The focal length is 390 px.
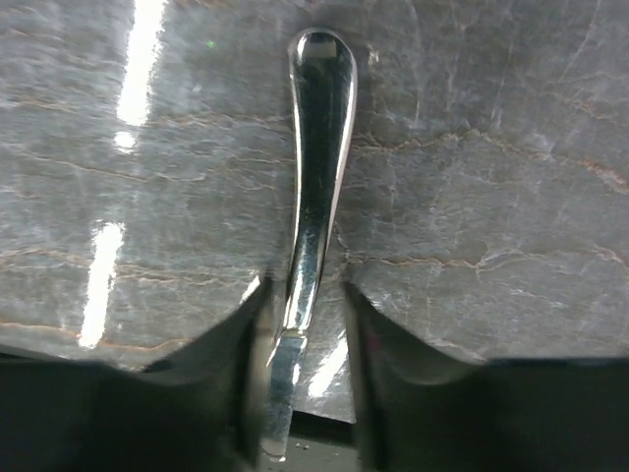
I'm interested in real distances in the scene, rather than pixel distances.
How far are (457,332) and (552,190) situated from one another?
74 mm

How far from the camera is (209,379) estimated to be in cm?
6.3

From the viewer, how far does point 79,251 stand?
13.9 cm

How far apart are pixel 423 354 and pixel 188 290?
10.1cm

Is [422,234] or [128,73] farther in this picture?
[422,234]

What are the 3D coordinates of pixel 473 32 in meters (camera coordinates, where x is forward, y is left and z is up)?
(0.104, -0.044, 0.056)

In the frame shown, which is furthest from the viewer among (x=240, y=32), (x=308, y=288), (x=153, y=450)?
(x=308, y=288)

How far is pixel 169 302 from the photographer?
0.155 metres

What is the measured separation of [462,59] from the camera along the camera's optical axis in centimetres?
10.8

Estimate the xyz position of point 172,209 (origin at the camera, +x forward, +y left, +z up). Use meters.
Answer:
(0.131, 0.048, 0.009)

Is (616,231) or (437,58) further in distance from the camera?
(616,231)

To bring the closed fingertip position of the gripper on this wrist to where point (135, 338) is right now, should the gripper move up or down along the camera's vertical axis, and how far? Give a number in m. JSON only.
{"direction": "down", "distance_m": 0.023}

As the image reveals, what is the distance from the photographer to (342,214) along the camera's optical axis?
0.442 feet

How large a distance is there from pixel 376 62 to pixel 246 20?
3.7 cm

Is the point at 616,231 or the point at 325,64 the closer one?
the point at 325,64

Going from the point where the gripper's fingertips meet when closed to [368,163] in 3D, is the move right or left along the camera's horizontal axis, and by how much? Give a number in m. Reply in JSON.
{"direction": "right", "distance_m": 0.020}

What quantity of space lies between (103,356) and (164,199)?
0.091 m

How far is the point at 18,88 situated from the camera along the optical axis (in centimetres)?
10.7

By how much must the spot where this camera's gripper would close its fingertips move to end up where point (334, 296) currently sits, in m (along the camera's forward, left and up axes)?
(0.007, -0.011, -0.003)

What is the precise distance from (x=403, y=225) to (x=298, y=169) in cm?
4.4

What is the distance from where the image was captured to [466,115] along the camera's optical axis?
0.117 m

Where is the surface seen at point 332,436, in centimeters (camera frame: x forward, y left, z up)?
(21.8, -1.1, -11.4)

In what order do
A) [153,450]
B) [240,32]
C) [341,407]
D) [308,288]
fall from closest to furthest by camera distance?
[153,450]
[240,32]
[308,288]
[341,407]

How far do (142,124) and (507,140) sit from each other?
11.3 cm

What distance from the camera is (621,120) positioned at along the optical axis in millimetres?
120

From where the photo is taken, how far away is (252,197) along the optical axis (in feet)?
0.425

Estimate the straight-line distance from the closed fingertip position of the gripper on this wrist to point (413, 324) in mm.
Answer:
53
